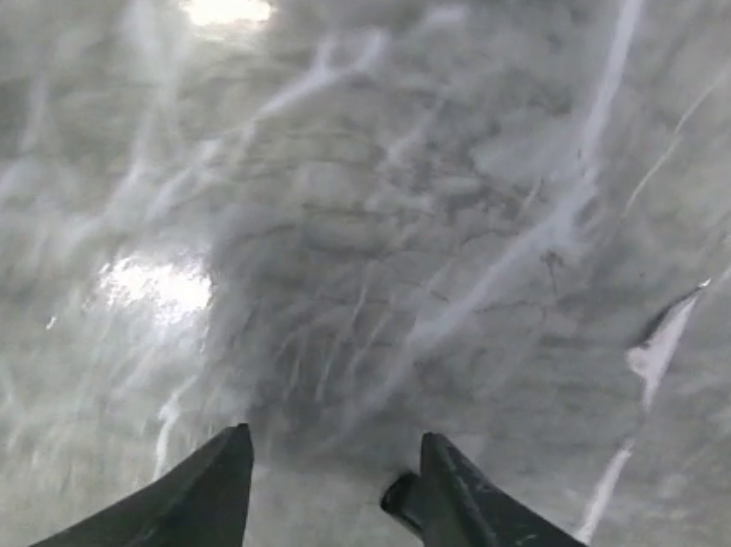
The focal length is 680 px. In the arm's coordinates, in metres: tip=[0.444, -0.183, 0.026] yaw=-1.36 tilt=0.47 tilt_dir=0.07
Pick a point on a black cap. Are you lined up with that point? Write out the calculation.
Black cap: at (403, 499)
Going straight down, the gripper lands at: (334, 424)
Offset right in the image ~ 0.017 m
Offset up in the image ~ -0.021 m
Image right, in the arm's axes = (cos(yaw), sin(yaw)) = (cos(-1.36), sin(-1.36)) = (0.209, -0.978)
Image up, in the arm's axes = (-sin(yaw), cos(yaw)) = (0.978, 0.209)
Move = offset right * image right + offset up * image up = 0.017 * (0.209, -0.978) + (-0.021) * (0.978, 0.209) = (-0.017, -0.021) m
New position = tip + move = (0.444, -0.183) + (-0.017, -0.021) = (0.427, -0.204) m
Length of the move = sqrt((-0.017)**2 + (-0.021)**2) = 0.027 m
Lined up (within 0.02 m)? 0.027 >= 0.02, so no
